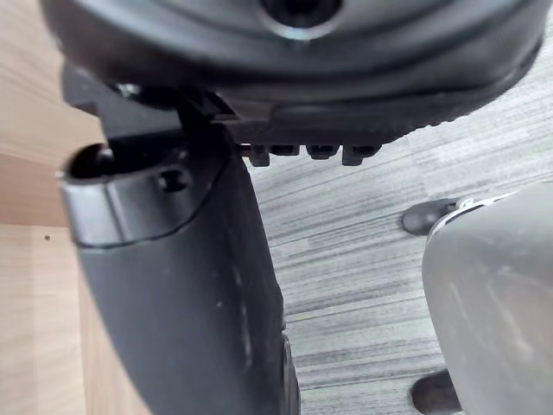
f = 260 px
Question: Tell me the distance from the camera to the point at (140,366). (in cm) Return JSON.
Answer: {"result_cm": 6.2}

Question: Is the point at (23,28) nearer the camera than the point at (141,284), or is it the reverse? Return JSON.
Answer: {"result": "point at (141,284)"}

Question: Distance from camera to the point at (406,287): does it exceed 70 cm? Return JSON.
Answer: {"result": false}

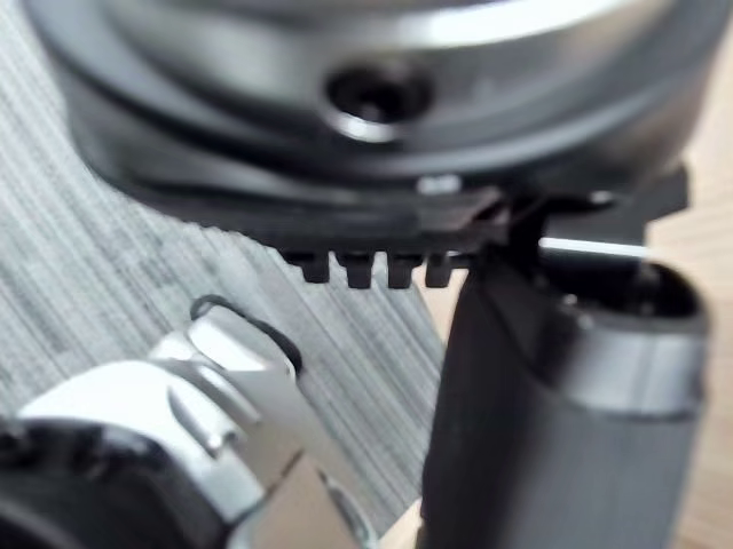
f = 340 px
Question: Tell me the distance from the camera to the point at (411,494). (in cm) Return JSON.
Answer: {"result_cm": 60.9}

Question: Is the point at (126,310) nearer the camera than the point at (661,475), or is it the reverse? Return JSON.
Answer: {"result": "point at (661,475)"}

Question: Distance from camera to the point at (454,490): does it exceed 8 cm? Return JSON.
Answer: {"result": false}

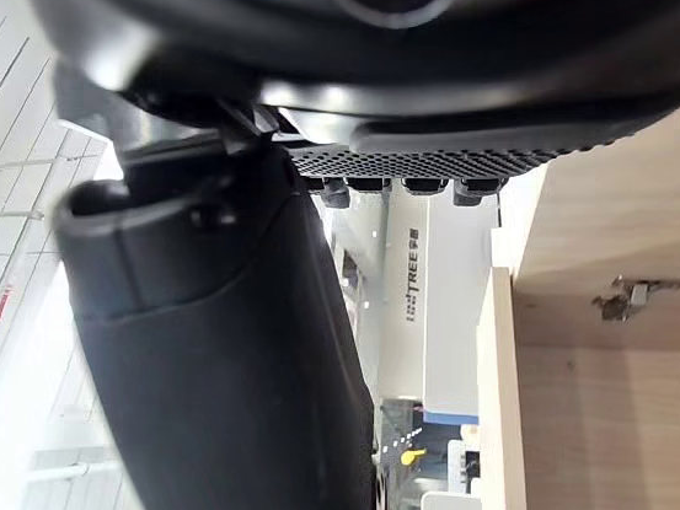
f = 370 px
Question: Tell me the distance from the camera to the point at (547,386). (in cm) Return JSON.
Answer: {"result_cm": 46.3}

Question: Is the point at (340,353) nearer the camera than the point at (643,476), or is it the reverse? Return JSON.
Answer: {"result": "point at (340,353)"}

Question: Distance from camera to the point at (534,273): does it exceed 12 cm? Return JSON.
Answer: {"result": true}

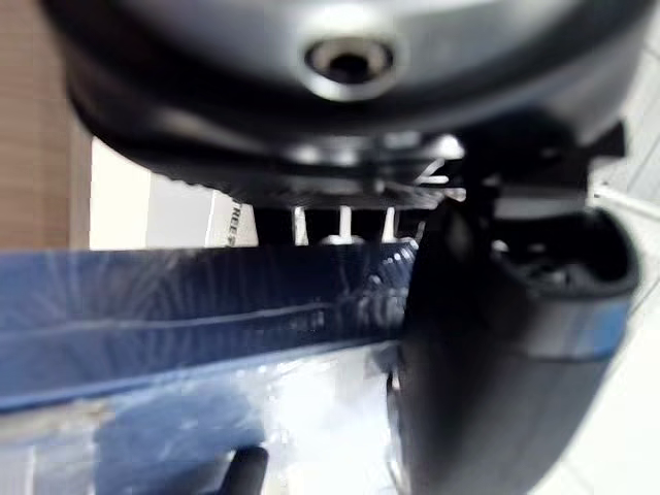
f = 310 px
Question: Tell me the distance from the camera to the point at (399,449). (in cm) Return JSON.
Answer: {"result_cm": 8.9}

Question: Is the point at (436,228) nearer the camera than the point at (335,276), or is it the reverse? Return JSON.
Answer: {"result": "point at (436,228)"}

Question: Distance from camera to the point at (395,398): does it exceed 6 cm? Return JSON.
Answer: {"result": true}

